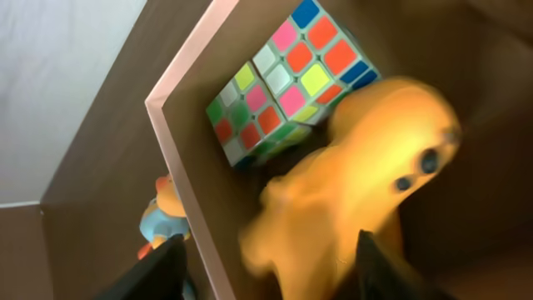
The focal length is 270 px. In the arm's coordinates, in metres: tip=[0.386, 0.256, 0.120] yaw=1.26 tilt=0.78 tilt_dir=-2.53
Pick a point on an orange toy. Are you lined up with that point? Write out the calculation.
Orange toy: pixel (337, 196)
Where the gripper would land if lowered vertically: (331, 218)
Gap right in the picture ~ 0.002 m
Gap up in the picture ~ 0.011 m
Picture right, in the arm's axes = (cos(yaw), sin(yaw)) = (cos(1.26), sin(1.26)) = (0.306, 0.952)
Picture up, in the arm's axes = (-sin(yaw), cos(yaw)) = (-0.952, 0.306)
Move = gap right * picture right + gap up * picture up = 0.002 * (0.306, 0.952) + 0.011 * (-0.952, 0.306) = (-0.010, 0.005) m
Target = tip + move = (0.386, 0.256) + (-0.010, 0.005) = (0.376, 0.261) m
Distance to move = sqrt((-0.010)**2 + 0.005**2) = 0.011 m
Lined up (within 0.02 m)? 0.011 < 0.02, so yes
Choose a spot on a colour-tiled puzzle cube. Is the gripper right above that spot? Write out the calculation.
Colour-tiled puzzle cube: pixel (256, 132)
Where the gripper would land if lowered vertically: (331, 218)
Gap right in the picture ~ -0.063 m
Gap up in the picture ~ 0.047 m
Picture right, in the arm's axes = (cos(yaw), sin(yaw)) = (cos(1.26), sin(1.26)) = (0.306, 0.952)
Picture up, in the arm's axes = (-sin(yaw), cos(yaw)) = (-0.952, 0.306)
Move = gap right * picture right + gap up * picture up = -0.063 * (0.306, 0.952) + 0.047 * (-0.952, 0.306) = (-0.064, -0.046) m
Target = tip + move = (0.386, 0.256) + (-0.064, -0.046) = (0.322, 0.210) m
Distance to move = sqrt((-0.064)**2 + (-0.046)**2) = 0.079 m
Lined up (within 0.02 m)? 0.079 >= 0.02, so no
